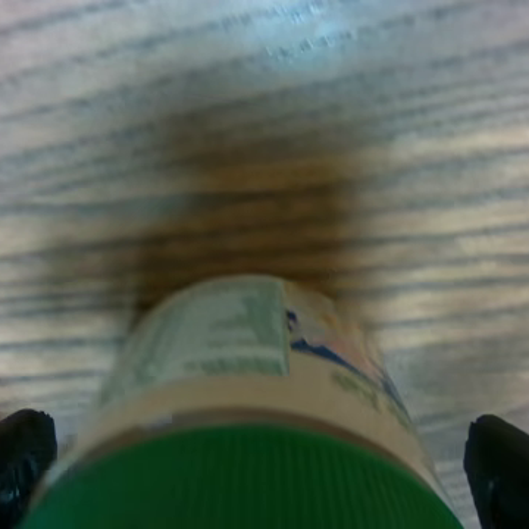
- How far is the green lid from my fingertips in inches?
- 1.7 in in a straight line.
